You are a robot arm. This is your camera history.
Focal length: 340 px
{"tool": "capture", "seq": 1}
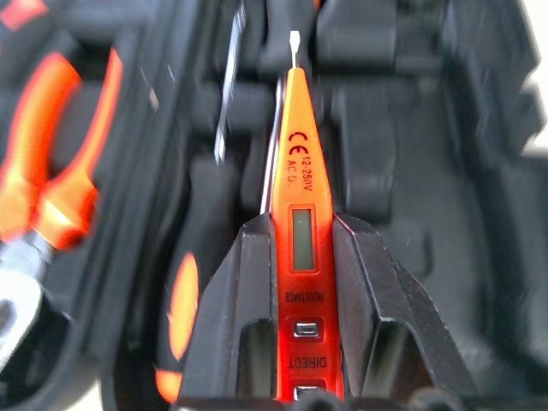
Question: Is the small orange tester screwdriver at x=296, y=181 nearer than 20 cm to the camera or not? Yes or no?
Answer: yes

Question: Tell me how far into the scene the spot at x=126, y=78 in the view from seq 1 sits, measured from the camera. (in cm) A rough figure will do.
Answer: 15

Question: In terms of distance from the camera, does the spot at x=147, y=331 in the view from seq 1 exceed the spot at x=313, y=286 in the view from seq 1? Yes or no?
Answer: yes

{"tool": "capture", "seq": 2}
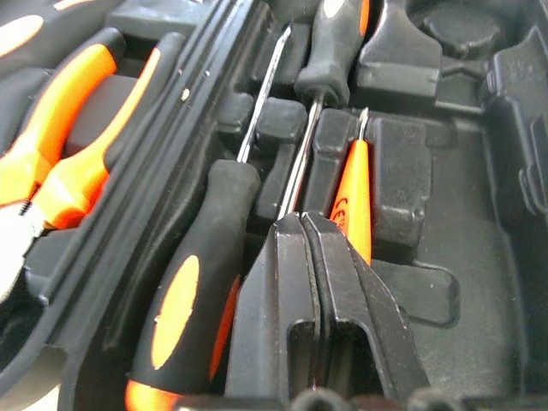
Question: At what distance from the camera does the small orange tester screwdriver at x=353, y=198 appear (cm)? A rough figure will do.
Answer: 12

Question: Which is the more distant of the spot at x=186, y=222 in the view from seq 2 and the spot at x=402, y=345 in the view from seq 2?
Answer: spot at x=186, y=222 in the view from seq 2

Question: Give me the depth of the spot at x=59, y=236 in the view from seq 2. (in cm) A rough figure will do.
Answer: 11

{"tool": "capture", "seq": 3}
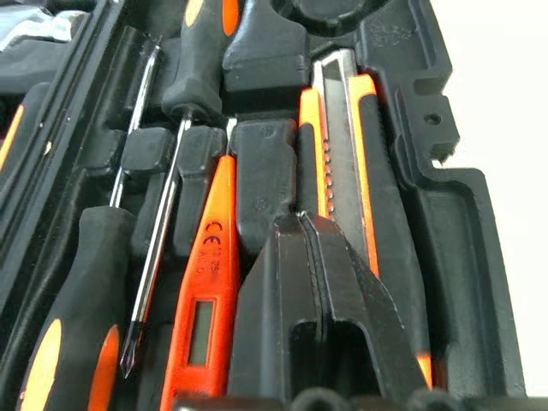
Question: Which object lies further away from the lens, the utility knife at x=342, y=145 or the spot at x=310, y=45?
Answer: spot at x=310, y=45

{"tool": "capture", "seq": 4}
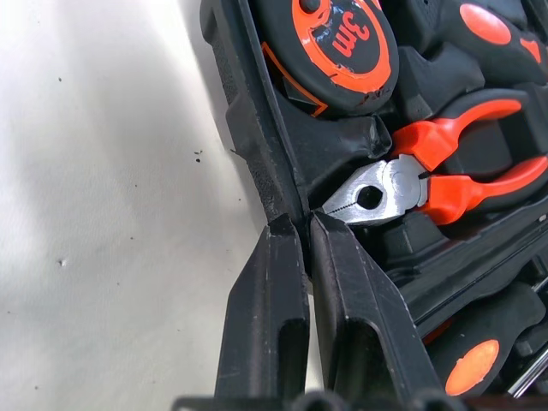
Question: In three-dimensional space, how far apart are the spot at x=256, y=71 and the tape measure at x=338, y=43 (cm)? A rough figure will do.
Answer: 3

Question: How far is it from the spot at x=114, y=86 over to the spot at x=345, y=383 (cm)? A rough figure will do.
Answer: 11

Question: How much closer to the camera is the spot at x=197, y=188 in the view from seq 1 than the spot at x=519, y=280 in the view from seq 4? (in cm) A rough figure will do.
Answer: 4

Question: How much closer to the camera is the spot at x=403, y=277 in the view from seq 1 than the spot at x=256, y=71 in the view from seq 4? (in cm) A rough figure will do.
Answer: 3

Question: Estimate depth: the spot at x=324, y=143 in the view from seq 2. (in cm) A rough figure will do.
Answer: 13

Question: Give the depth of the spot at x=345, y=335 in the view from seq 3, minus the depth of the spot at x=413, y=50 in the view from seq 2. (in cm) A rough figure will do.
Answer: -9

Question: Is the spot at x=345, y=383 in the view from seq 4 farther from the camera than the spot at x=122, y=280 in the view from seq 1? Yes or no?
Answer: no

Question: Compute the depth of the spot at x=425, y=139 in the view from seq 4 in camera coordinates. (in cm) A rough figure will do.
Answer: 12

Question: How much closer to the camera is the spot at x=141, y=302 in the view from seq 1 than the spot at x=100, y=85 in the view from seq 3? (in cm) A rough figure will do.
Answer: 4

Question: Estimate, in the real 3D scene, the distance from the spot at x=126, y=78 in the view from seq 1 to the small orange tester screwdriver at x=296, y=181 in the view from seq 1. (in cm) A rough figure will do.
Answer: 10

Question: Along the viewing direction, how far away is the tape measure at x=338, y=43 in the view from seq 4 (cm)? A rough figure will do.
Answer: 11

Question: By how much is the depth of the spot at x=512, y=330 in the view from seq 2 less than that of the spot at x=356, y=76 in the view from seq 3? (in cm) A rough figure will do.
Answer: 2

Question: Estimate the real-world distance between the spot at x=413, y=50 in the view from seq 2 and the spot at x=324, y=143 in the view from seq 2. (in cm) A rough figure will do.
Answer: 7

